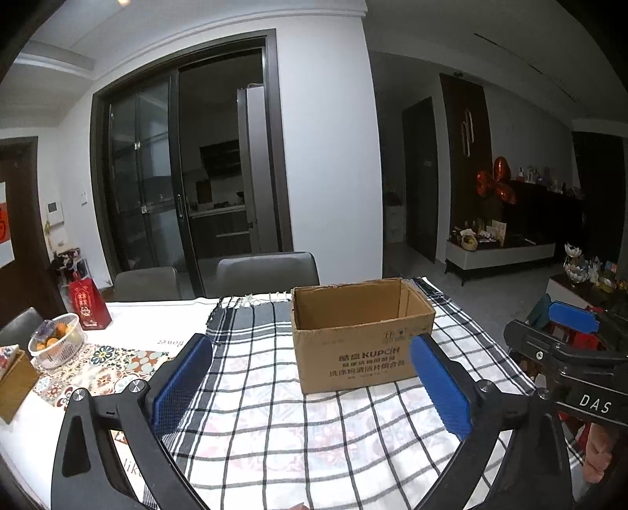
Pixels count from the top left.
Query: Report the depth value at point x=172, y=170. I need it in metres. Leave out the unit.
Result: 1.4
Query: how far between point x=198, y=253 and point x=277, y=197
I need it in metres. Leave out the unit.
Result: 2.5
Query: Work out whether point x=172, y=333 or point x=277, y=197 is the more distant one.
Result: point x=277, y=197
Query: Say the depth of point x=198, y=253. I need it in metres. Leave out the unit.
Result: 3.4
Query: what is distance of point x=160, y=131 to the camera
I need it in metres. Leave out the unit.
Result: 1.3
